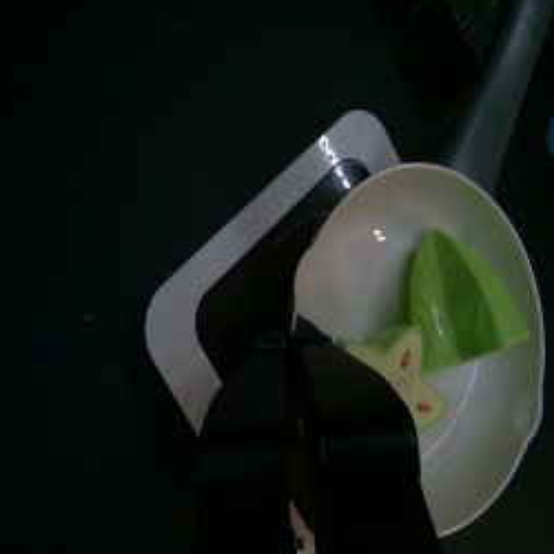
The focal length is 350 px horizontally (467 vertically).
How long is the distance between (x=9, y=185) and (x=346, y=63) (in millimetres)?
205

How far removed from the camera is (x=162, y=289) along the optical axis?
0.555ft

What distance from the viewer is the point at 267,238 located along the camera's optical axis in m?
0.184

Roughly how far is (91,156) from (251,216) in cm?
9.3

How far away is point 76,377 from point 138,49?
142mm

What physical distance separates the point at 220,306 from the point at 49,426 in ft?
0.337

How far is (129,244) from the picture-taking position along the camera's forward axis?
0.194 meters

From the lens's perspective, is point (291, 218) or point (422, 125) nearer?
point (291, 218)

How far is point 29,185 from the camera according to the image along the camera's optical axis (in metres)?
0.184

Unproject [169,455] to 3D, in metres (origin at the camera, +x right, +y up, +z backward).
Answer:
(-0.060, -0.075, -0.195)

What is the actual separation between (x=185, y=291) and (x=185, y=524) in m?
0.103

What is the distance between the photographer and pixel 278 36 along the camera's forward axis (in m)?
0.219

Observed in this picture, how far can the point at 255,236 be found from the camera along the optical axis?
0.183 m

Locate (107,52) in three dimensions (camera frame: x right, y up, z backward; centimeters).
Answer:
(-9.5, 9.5, -19.5)

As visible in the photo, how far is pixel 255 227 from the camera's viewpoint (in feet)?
0.600

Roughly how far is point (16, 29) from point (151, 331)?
14.3cm

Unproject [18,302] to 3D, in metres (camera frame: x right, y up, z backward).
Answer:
(-0.135, -0.010, -0.181)

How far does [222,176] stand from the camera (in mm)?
208

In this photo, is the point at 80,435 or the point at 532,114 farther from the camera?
the point at 532,114

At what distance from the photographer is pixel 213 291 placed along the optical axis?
17.7 centimetres
